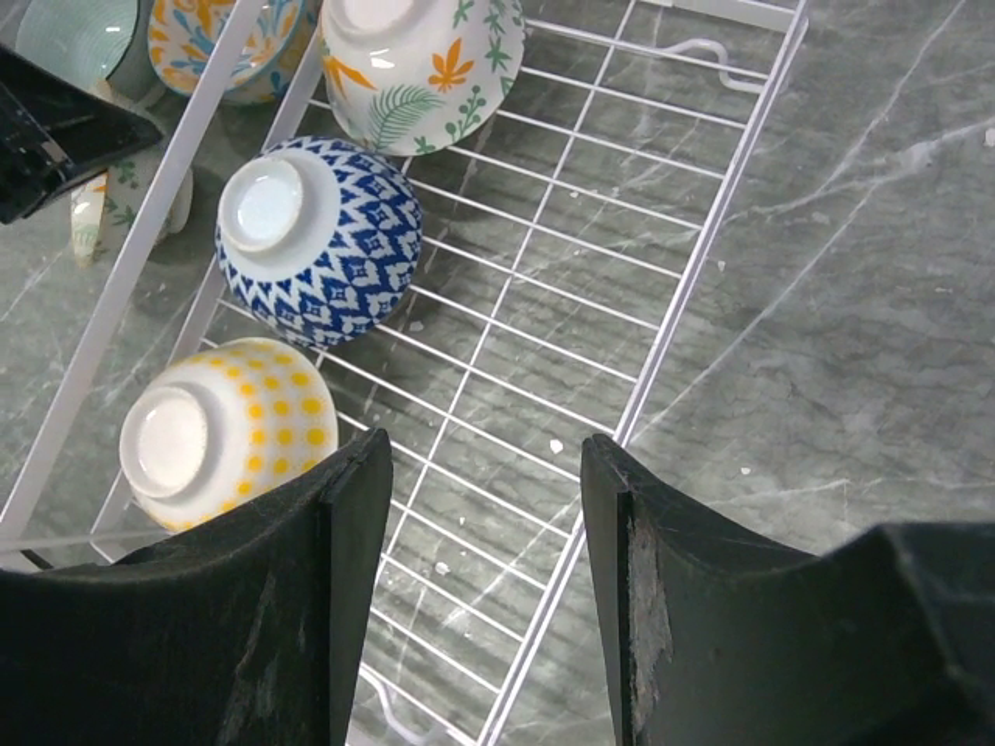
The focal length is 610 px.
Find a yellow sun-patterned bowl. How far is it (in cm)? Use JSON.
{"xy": [237, 418], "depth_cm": 28.7}
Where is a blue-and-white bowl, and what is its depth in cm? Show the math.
Position in the image: (319, 218)
Edges: (234, 176), (400, 296)
Size in pixels = √((400 - 234)² + (296 - 176)²) = 205 px
True size ≈ 9.9 cm
Distance from the camera = focal length · true size / size in pixels = 610 · 9.9 / 205 = 29.5 cm
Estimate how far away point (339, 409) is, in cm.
37.7
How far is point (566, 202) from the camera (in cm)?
35.5
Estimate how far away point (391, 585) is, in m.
0.349
